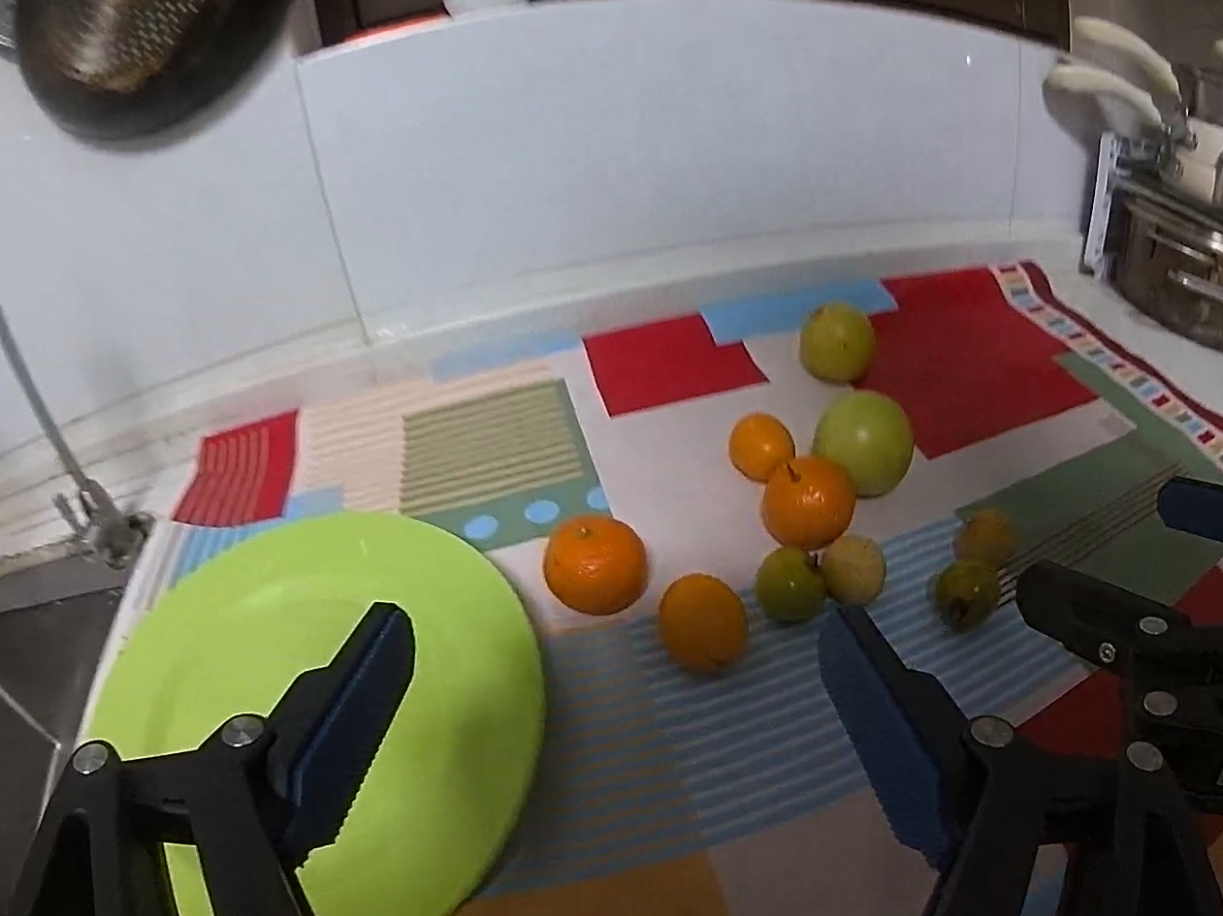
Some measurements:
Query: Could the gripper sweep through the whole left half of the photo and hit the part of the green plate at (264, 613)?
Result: yes
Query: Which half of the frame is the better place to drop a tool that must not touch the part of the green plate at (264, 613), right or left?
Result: right
